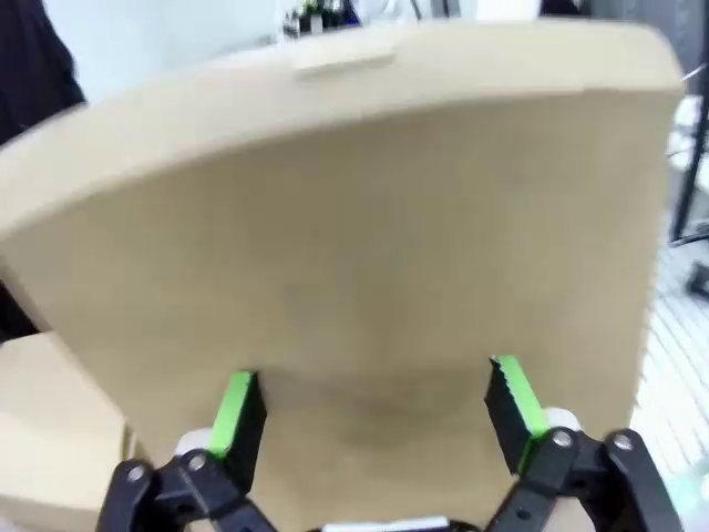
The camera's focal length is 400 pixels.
So which is further, the spot at (59, 482) or the spot at (114, 75)?
spot at (114, 75)
What's the distance from my viewpoint to the spot at (347, 403), in inches? Number only.
5.5
Which of the spot at (547, 426) or the spot at (535, 493) is the shorter distance from the camera?
spot at (535, 493)
The spot at (571, 443) is how far from the camera, in inches? Number only.
3.2
I'd like to know the distance between the spot at (114, 75) and the spot at (59, 482). Use inches. Number only.
122.0
